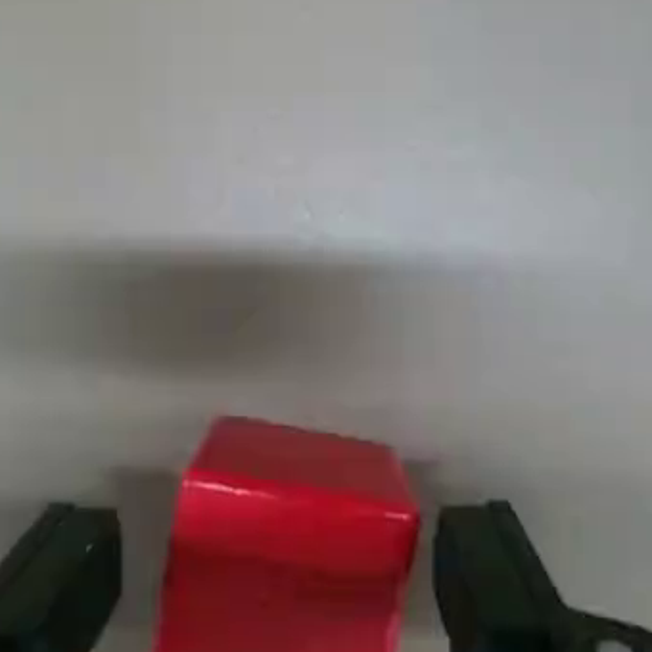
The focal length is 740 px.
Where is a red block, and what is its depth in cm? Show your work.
Position in the image: (288, 578)
Edge pixels: (168, 552), (404, 595)
Size in pixels = √((404 - 168)² + (595 - 552)²) = 240 px
Actual size ≈ 4.8 cm
Distance from the camera = focal length × actual size / size in pixels = 740 × 4.8 / 240 = 14.8 cm
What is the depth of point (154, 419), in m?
0.191
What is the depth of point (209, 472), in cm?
14.9
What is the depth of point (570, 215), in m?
0.193
